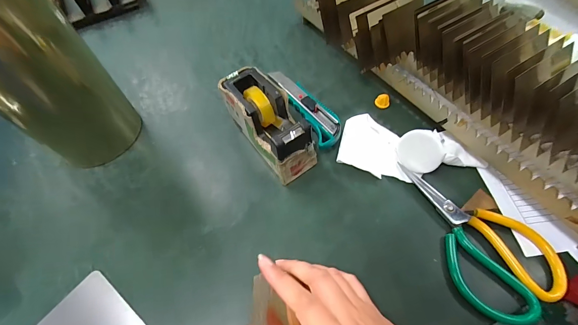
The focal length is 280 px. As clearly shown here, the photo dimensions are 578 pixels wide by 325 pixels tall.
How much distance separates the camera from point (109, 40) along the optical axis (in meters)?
0.53

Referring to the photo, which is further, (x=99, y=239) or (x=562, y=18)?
(x=562, y=18)

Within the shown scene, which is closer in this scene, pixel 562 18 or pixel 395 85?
pixel 395 85

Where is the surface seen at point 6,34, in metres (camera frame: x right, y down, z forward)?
(-0.275, -0.125, 0.276)

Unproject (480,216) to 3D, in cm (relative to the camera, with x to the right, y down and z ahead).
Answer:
(21.1, 6.0, 31.1)

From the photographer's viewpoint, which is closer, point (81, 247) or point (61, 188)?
point (81, 247)

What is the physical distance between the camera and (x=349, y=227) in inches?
12.80

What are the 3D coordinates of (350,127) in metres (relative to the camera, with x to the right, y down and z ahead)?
(0.084, -0.048, 0.386)

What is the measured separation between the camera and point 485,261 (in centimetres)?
29.6

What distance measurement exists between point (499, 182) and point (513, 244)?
75mm

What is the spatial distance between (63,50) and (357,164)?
36.7cm

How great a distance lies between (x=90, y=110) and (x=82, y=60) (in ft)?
0.20

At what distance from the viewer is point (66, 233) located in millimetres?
330

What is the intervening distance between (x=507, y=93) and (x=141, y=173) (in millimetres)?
440

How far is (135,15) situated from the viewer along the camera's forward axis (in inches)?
23.01

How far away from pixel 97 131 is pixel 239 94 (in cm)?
20.1

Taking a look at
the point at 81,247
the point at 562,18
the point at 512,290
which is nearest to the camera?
the point at 512,290

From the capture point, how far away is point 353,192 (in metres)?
0.34

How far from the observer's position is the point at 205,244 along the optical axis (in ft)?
1.05

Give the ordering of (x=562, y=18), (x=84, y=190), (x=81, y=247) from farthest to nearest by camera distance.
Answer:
(x=562, y=18), (x=84, y=190), (x=81, y=247)

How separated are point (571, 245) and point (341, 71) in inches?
14.03

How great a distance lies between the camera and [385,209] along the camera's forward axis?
0.34 m

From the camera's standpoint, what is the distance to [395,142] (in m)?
0.37
